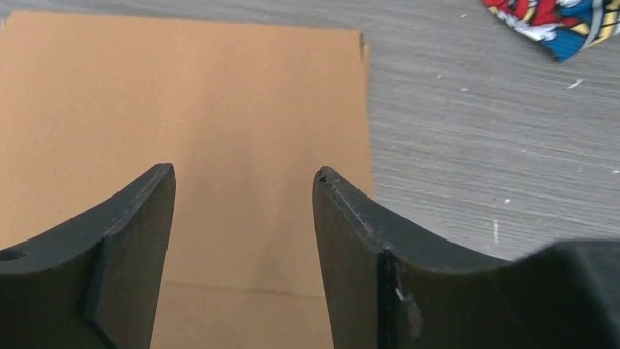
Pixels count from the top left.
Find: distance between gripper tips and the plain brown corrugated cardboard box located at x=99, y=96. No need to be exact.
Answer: about 16cm
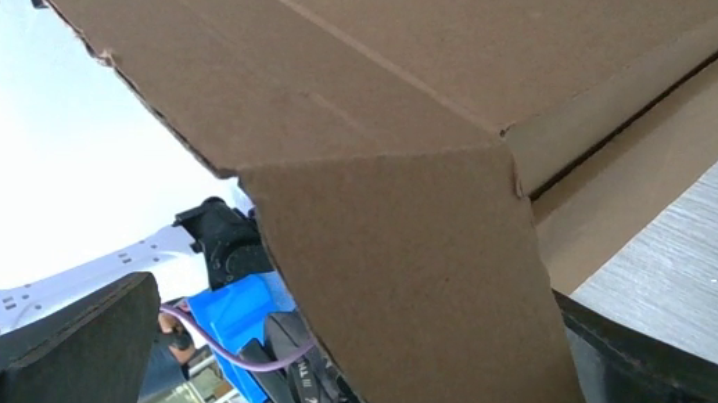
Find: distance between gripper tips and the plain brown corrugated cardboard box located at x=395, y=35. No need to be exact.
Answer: about 6cm
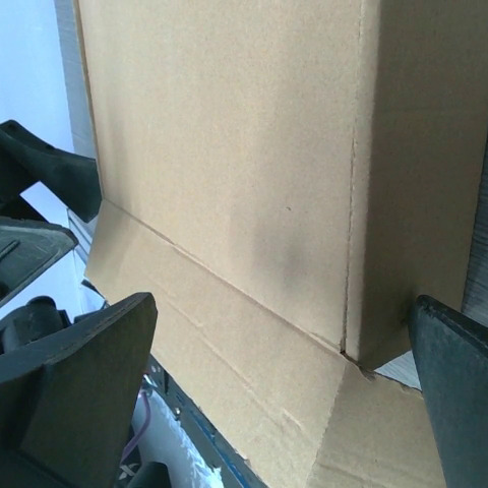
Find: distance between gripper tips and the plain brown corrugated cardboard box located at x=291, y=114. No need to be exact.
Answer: about 6cm
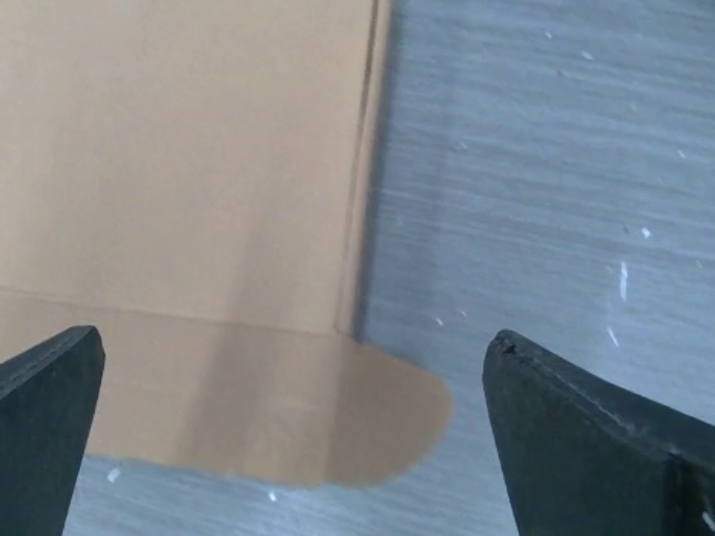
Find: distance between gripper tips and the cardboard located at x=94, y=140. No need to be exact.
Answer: about 17cm
